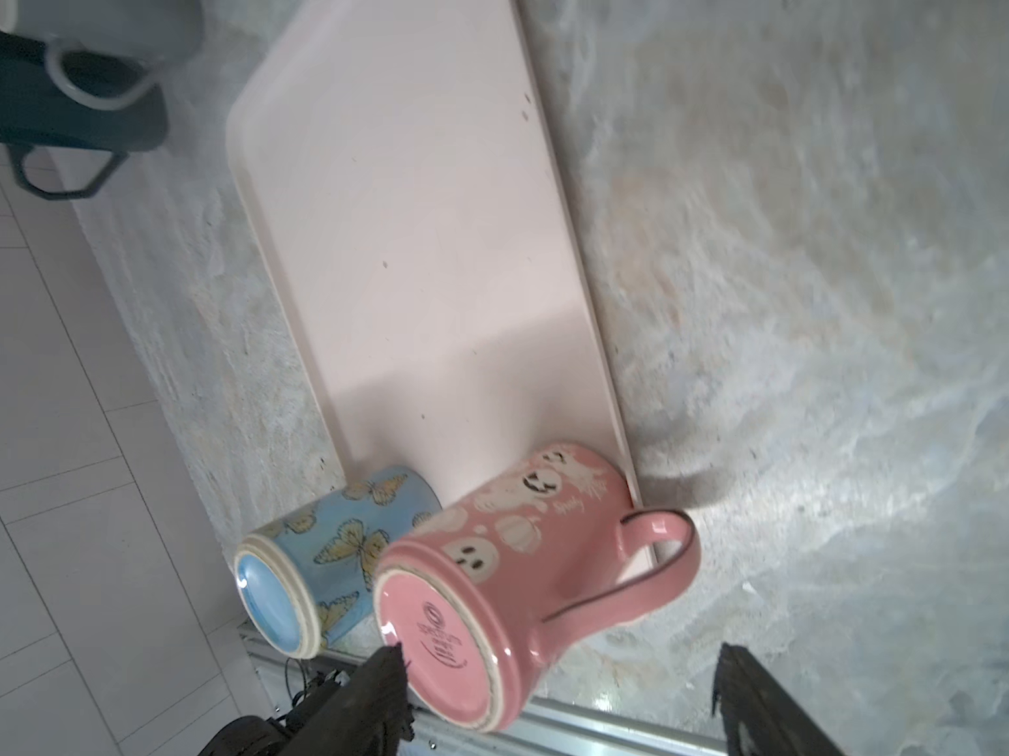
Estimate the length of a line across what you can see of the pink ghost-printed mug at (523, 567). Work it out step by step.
Actual size ≈ 7.7 cm
Edges: (468, 494), (578, 639)
Apparent size = √((578 - 468)² + (639 - 494)²) = 182 px
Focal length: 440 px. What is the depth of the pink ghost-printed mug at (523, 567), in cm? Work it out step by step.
Distance from the camera = focal length · actual size / apparent size = 440 · 7.7 / 182 = 18.6 cm
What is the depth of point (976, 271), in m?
0.15
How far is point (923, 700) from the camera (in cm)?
20.3
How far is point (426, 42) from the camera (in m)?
0.23
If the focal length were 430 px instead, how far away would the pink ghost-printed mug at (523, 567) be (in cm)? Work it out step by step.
Distance from the camera = focal length · actual size / apparent size = 430 · 7.7 / 182 = 18.2 cm
